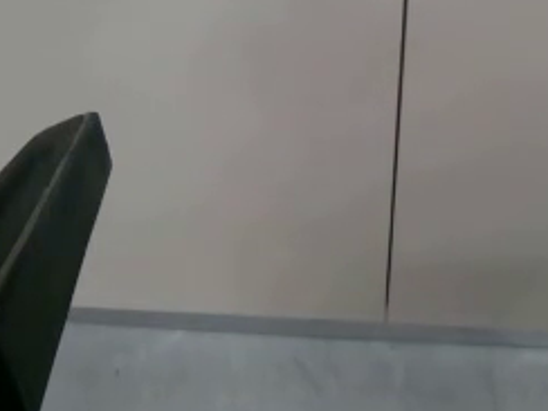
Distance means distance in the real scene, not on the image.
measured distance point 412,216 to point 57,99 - 29.2 cm
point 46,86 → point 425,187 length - 29.6 cm
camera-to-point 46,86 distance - 53.4 cm
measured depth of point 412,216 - 59.9 cm
